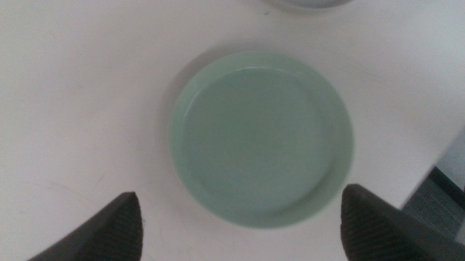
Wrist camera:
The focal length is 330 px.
[INFO] the mint green bowl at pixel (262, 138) sideways correction (cm): 3 to the right
[INFO] forward gap from the gripper tips along the approach axis to the mint green bowl (cm): 23
